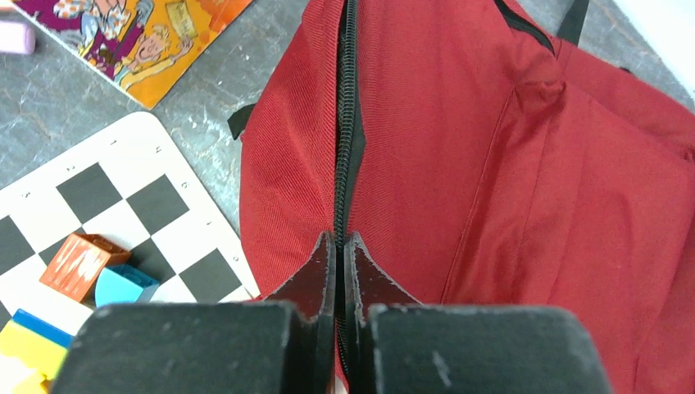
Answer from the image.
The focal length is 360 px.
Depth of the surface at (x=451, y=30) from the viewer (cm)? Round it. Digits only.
27
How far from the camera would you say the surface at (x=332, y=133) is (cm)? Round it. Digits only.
14
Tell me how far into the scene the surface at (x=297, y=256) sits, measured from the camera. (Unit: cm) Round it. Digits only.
18
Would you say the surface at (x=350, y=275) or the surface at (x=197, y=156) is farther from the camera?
surface at (x=197, y=156)
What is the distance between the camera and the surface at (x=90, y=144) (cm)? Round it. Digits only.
28
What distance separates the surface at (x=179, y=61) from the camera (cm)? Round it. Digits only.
29
